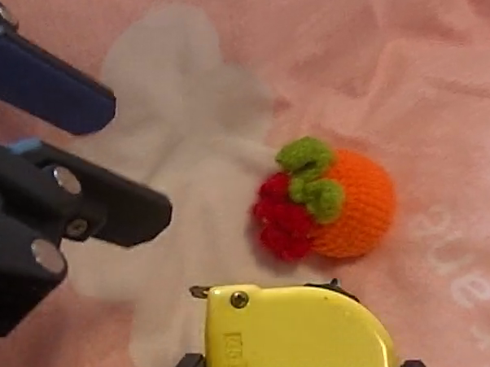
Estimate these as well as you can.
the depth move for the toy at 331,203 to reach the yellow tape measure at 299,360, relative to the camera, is closer
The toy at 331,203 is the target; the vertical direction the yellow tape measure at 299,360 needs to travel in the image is up.
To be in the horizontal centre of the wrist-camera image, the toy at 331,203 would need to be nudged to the left.
